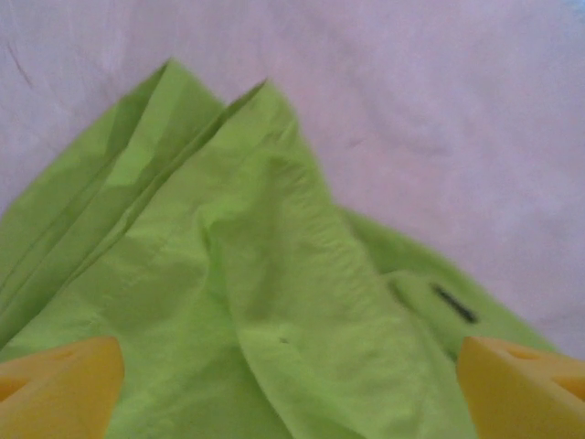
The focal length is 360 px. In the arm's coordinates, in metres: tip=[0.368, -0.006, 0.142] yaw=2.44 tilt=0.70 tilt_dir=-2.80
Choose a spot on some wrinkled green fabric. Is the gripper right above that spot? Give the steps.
Wrinkled green fabric: at (275, 302)
Spot straight below the gripper: (207, 312)
Offset right in the picture ≈ 0.026 m
Offset up in the picture ≈ 0.006 m
Picture right, in the arm's axes = (cos(yaw), sin(yaw)) = (cos(2.44), sin(2.44)) = (-0.764, 0.645)
Picture up, in the arm's axes = (-sin(yaw), cos(yaw)) = (-0.645, -0.764)
Move = offset right × picture right + offset up × picture up = 0.026 × (-0.764, 0.645) + 0.006 × (-0.645, -0.764) = (-0.024, 0.012) m
Goal = tip + move = (0.368, -0.006) + (-0.024, 0.012) = (0.344, 0.006) m
Length of the move = √((-0.024)² + 0.012²) = 0.027 m
Lined up (within 0.02 m)? 0.027 ≥ 0.02, so no
